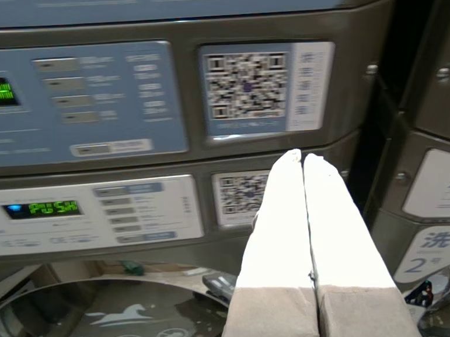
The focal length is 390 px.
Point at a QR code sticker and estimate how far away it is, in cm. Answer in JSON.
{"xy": [244, 75], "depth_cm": 29.9}
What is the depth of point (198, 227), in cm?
43.1
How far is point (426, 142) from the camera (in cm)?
39.9
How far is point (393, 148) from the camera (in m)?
0.434
